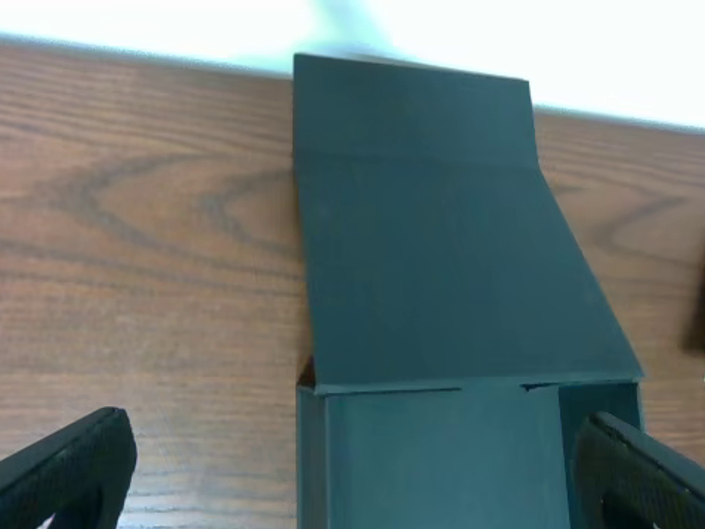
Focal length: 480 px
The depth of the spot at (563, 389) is 35.7 centimeters.
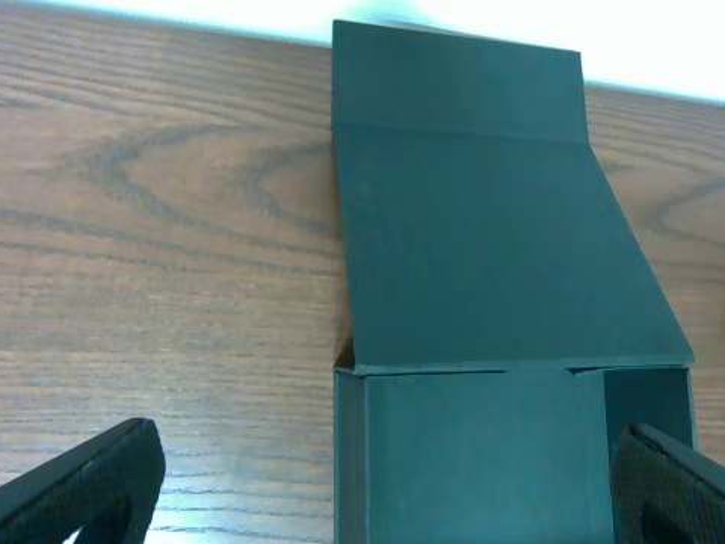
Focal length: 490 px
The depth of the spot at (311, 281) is 32.1 centimeters.
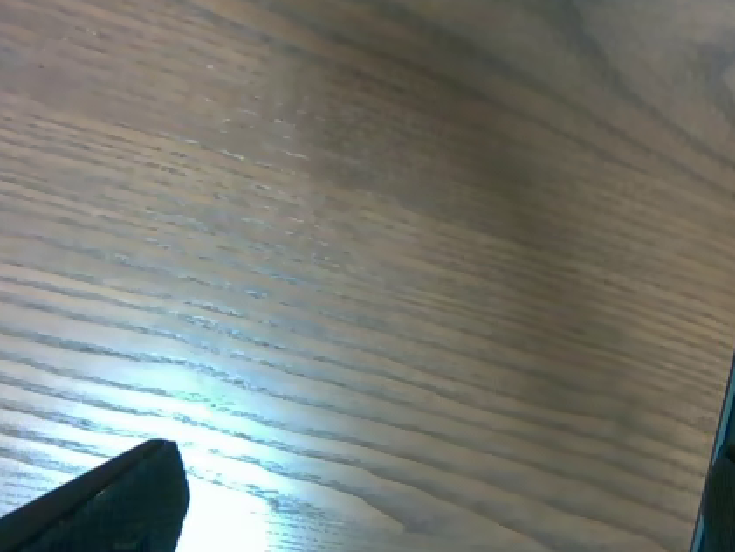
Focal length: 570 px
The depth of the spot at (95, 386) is 24.4 centimeters.
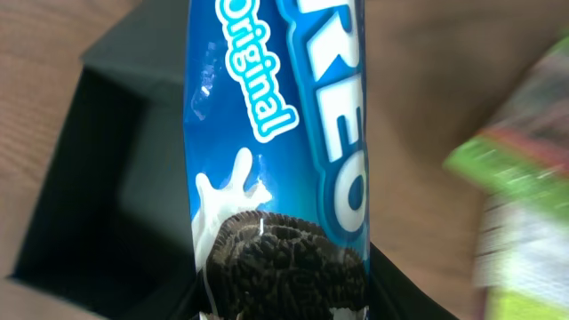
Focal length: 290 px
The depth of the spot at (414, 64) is 26.8 centimeters.
